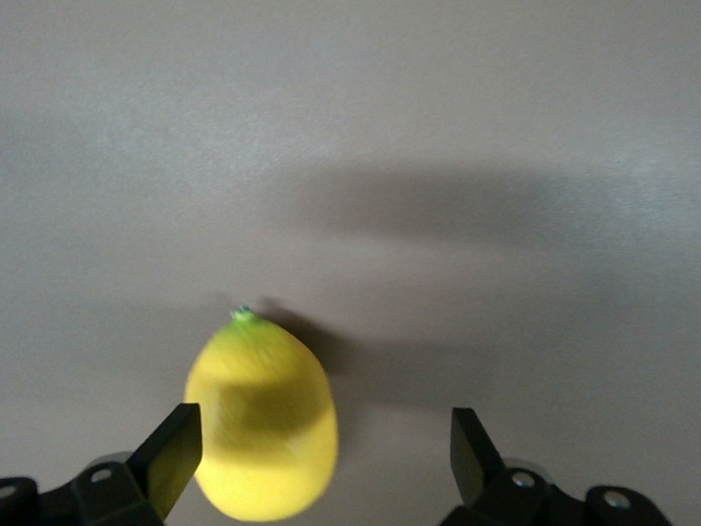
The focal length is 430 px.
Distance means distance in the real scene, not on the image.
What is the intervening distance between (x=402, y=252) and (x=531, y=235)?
6.1 centimetres

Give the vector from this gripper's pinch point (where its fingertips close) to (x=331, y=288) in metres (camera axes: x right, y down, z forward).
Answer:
(-0.001, -0.052, 0.042)

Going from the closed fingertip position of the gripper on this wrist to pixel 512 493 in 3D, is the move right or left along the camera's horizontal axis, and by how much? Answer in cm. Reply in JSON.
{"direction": "right", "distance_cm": 4.8}

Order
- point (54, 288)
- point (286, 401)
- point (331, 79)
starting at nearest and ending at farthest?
1. point (286, 401)
2. point (331, 79)
3. point (54, 288)

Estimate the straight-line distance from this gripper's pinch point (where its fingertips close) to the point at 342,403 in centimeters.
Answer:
5.5

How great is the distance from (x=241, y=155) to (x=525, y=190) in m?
0.131

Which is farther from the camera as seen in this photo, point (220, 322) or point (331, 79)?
point (220, 322)

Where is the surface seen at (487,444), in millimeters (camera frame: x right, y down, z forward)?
(39, 52, 124)

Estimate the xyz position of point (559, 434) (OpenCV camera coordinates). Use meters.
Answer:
(0.107, 0.087, 0.219)

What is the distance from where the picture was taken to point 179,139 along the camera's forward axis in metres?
0.193

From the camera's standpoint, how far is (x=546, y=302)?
20.5cm

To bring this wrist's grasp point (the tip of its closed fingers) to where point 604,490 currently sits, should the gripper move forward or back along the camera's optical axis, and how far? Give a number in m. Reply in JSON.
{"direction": "back", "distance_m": 0.064}

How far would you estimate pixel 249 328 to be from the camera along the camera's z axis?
179 mm

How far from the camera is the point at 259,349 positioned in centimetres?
17.0

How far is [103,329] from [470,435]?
0.604ft

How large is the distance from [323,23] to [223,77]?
0.049 m

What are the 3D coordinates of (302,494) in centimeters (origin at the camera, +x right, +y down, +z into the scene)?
(-2.0, 9.1, 16.8)

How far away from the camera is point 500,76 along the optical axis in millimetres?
184

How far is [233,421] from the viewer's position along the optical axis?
0.159m

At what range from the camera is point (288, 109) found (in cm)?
18.9

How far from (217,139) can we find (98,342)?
0.120m

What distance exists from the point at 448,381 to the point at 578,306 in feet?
0.241

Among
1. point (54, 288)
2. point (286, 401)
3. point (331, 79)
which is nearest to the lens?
point (286, 401)

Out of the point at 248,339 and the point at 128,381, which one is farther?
the point at 128,381

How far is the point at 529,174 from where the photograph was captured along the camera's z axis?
192 mm

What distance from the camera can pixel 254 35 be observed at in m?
0.183
